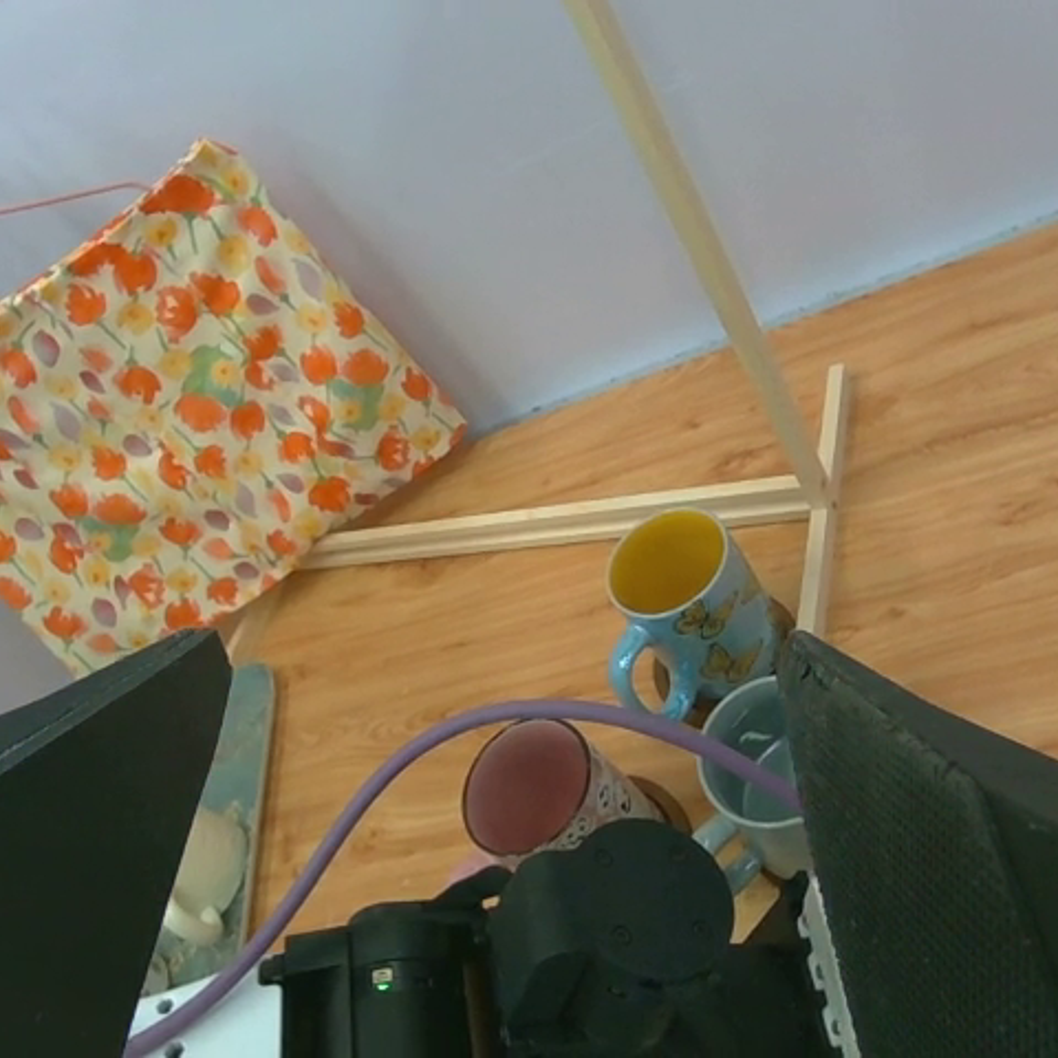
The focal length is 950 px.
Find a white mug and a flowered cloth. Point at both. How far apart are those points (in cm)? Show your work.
White mug: at (210, 876), depth ≈ 76.1 cm
Flowered cloth: at (170, 413), depth ≈ 83.7 cm
Difference across the image ≈ 38.7 cm
Depth difference = 83.7 - 76.1 = 7.6 cm
Total distance = √(difference across the image² + depth difference²) = √(38.7² + 7.6²) = 39.4 cm
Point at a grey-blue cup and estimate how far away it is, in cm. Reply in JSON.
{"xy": [748, 825], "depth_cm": 50.1}
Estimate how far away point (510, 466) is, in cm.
95.1
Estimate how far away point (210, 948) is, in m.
0.758
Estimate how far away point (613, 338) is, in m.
0.928
